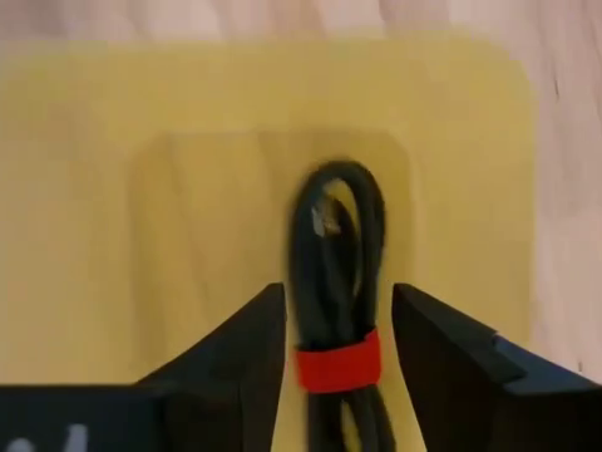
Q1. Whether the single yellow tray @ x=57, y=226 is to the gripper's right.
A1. No

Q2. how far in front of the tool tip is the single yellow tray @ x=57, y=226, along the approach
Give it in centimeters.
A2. 5.7

